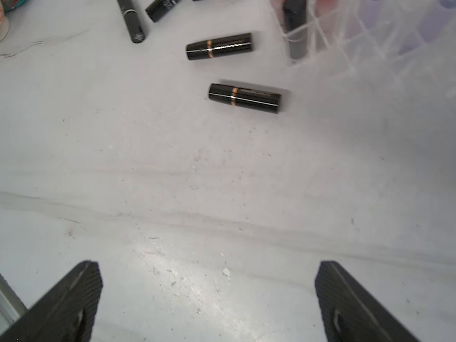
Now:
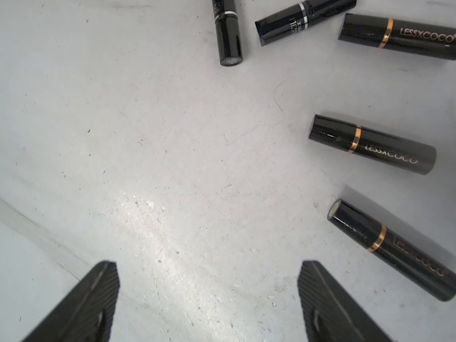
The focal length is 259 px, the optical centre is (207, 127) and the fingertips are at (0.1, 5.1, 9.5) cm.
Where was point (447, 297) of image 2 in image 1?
[276, 107]
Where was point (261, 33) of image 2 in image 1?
[150, 14]
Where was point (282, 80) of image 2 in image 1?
[171, 37]
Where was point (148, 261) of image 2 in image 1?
[116, 183]
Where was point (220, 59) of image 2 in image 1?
[131, 39]
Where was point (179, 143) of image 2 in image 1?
[120, 100]
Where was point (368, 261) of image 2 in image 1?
[240, 115]
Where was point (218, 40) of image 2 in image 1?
[127, 28]
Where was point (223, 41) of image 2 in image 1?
[129, 27]
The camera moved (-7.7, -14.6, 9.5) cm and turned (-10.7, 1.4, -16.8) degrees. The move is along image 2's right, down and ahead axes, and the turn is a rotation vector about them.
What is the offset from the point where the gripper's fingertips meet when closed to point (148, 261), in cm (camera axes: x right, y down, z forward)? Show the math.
In image 1: (116, 183)
Lens distortion: small
With the camera's turn undone = (116, 183) rotated by (10.7, -1.4, 16.8) degrees = (105, 105)
Shift in y = 105 - 261 = -156 px
Pixels from centre = 105 - 127 = -22 px
Depth = (focal length * move down - pixels from centre * move ahead) / shift = (259 * (-14.6) - (-22) * 9.5) / (-156) = (-3781.4 - (-209)) / (-156) = -3572.4 / (-156) = 22.9 cm
Right of the camera ≈ -5.1 cm
Down from the camera ≈ 11.1 cm
Offset = (right, down, depth) - fingertips = (-5.1, 11.1, 22.9) - (0.1, 5.1, 9.5) = (-5.2, 6.0, 13.4) cm
Between the fingers? no
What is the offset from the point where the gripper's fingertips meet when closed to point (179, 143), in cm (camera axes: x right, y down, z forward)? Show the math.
In image 1: (120, 100)
Lens distortion: small
With the camera's turn undone = (120, 100) rotated by (10.7, -1.4, 16.8) degrees = (128, 23)
Shift in y = 23 - 143 = -120 px
Pixels from centre = 23 - 127 = -104 px
Depth = (focal length * move down - pixels from centre * move ahead) / shift = (259 * (-14.6) - (-104) * 9.5) / (-120) = (-3781.4 - (-988)) / (-120) = -2793.4 / (-120) = 23.3 cm
Right of the camera = (x - centre x) * depth / focal length = (179 - 207) * 23.3 / 259 = -2.5 cm
Down from the camera = (y - centre y) * depth / focal length = (143 - 127) * 23.3 / 259 = 1.4 cm
Offset = (right, down, depth) - fingertips = (-2.5, 1.4, 23.3) - (0.1, 5.1, 9.5) = (-2.6, -3.7, 13.8) cm
Between the fingers? no
